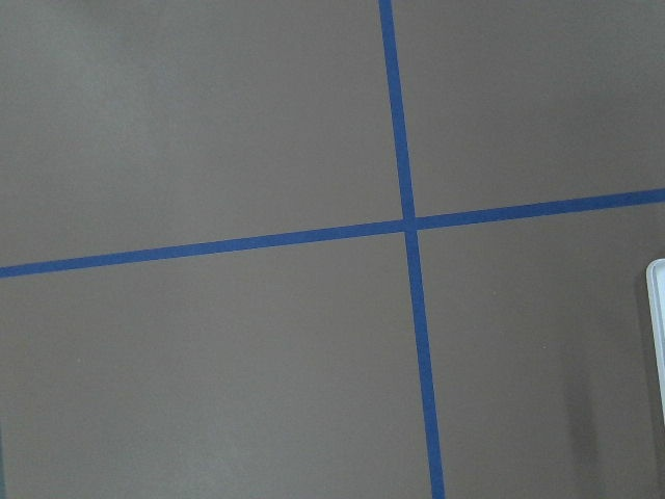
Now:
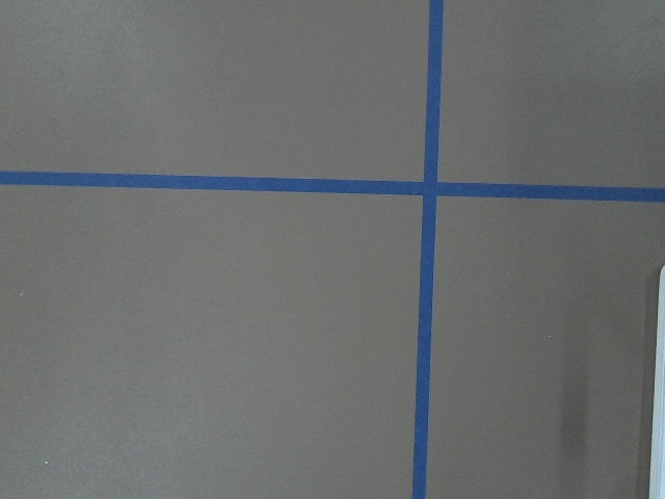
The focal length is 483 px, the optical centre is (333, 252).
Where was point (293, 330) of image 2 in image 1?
[306, 366]
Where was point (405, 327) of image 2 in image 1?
[406, 353]
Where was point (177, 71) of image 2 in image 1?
[182, 157]
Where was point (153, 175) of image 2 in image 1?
[173, 247]
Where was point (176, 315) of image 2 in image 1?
[205, 365]
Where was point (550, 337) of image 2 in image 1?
[544, 347]
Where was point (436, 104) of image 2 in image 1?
[404, 149]
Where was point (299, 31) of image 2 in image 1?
[278, 107]
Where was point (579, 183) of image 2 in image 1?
[548, 199]
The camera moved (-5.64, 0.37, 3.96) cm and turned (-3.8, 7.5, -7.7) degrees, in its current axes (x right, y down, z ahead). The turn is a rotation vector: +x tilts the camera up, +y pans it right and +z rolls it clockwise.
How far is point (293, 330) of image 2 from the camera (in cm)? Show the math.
In image 1: (306, 366)
Lens distortion: small
Corrected for the turn = (306, 366) rotated by (3.8, -7.5, 7.7) degrees = (230, 326)
Parallax in x = 230 - 293 = -63 px
Pixels from centre = 230 - 333 = -103 px
Depth = (focal length · move right - pixels from centre · move ahead) / parallax = (483 · (-5.64) - (-103) · 3.96) / (-63) = (-2724.12 - (-407.88)) / (-63) = -2316.24 / (-63) = 36.8 cm
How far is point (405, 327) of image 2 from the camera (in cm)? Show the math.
In image 1: (406, 353)
Lens distortion: small
Corrected for the turn = (406, 353) rotated by (3.8, -7.5, 7.7) degrees = (330, 324)
Parallax in x = 330 - 405 = -75 px
Pixels from centre = 330 - 333 = -3 px
Depth = (focal length · move right - pixels from centre · move ahead) / parallax = (483 · (-5.64) - (-3) · 3.96) / (-75) = (-2724.12 - (-11.88)) / (-75) = -2712.24 / (-75) = 36.2 cm
